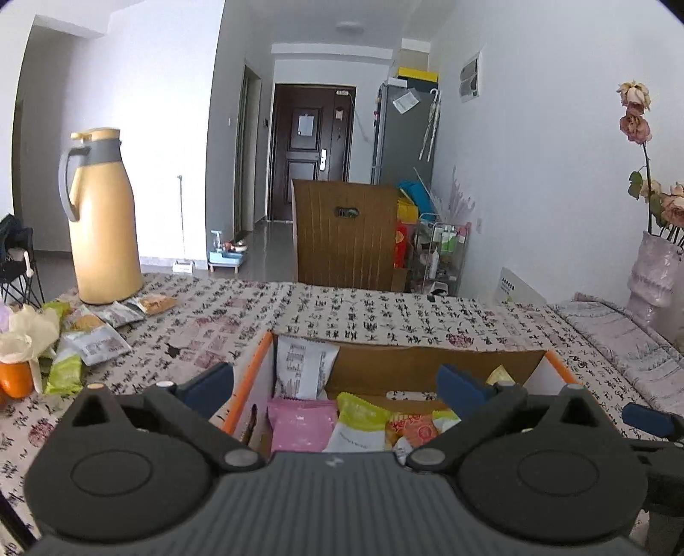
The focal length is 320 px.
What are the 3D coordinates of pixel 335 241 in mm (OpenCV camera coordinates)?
(-2, -158, 1121)

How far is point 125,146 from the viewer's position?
223.1cm

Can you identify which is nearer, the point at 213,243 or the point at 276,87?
the point at 213,243

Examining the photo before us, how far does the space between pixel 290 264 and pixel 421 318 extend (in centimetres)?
249.4

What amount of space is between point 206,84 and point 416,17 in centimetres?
210.7

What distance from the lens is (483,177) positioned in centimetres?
172.5

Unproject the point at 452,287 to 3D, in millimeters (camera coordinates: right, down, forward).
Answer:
(805, 6, 2108)

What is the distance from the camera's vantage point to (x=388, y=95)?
2.549 meters

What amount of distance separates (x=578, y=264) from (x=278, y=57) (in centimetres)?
458.6

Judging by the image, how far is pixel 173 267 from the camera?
8.485 feet

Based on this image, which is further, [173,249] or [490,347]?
[173,249]

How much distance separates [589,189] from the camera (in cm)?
81.5

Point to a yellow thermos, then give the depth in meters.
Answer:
(103, 218), 0.427 meters

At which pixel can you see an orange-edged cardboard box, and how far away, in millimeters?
[252, 372], 263 millimeters

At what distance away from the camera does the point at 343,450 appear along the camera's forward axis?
0.798 ft

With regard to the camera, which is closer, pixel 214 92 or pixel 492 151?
pixel 492 151

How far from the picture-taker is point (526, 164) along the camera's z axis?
4.062ft

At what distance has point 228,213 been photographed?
10.370ft

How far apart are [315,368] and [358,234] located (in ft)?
2.837
